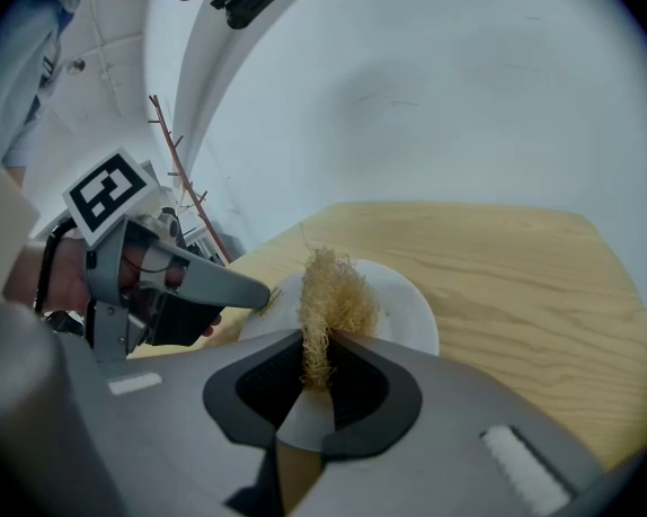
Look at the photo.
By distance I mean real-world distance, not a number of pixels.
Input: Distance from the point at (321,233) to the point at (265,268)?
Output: Just about 130 mm.
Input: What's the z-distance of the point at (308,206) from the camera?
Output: Looks like 573 mm.
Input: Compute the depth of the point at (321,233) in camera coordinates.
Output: That's 337 mm.
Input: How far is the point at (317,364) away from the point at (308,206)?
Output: About 541 mm.
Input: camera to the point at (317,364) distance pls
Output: It's roughly 93 mm from the lens.
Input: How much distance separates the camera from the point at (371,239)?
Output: That's 263 mm.
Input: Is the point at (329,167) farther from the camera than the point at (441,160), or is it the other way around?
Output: That would be the point at (329,167).
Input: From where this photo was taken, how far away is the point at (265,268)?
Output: The point at (265,268) sits about 284 mm away.
